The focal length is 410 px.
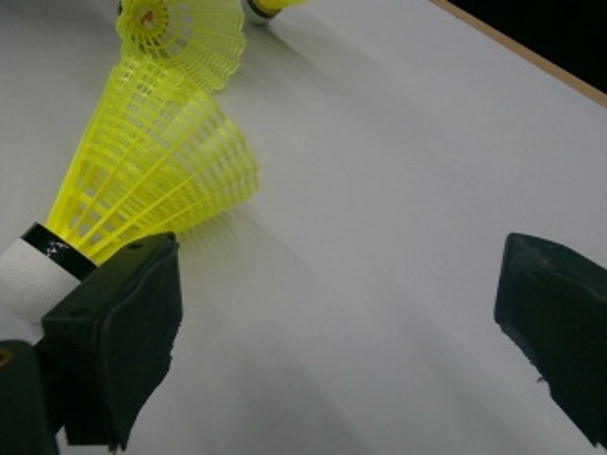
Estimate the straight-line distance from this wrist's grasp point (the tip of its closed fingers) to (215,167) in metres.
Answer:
0.048

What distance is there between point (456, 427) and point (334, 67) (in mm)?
228

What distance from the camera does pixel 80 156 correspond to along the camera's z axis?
127 mm

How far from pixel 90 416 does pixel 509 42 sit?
519 mm

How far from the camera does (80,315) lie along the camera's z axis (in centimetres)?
6.0

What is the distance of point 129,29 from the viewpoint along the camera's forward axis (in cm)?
21.0

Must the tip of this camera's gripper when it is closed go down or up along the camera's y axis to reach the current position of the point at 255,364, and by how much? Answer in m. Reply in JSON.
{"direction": "down", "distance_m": 0.038}

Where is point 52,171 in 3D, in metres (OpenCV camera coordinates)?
(-0.102, -0.023, 0.166)

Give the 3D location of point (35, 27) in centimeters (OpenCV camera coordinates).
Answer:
(-15.0, -11.2, 22.9)

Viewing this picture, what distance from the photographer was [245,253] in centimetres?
16.2

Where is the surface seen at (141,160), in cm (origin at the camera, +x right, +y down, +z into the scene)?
(-4.9, -2.0, 12.4)

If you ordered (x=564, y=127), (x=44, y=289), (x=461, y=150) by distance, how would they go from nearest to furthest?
(x=44, y=289)
(x=461, y=150)
(x=564, y=127)

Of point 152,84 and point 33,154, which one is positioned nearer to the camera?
point 152,84

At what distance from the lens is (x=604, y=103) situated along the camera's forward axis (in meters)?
0.397

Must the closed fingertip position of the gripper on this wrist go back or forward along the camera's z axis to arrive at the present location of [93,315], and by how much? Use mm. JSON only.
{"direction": "back", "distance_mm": 53}

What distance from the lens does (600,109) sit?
33.6 cm

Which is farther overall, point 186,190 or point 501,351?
point 501,351

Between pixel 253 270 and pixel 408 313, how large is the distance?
0.063 m

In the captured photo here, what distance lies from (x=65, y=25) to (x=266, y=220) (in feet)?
0.586

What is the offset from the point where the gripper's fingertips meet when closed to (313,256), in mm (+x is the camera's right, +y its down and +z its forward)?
(-4, 5, 56)

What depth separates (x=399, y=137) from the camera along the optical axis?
24.1cm

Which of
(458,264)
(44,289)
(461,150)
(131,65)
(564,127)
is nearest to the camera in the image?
(44,289)

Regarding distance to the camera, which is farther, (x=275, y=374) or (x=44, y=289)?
(x=275, y=374)

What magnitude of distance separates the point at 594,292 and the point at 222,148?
0.333 feet

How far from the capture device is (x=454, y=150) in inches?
9.68

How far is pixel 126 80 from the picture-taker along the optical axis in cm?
12.9

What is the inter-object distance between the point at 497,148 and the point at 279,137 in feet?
0.463
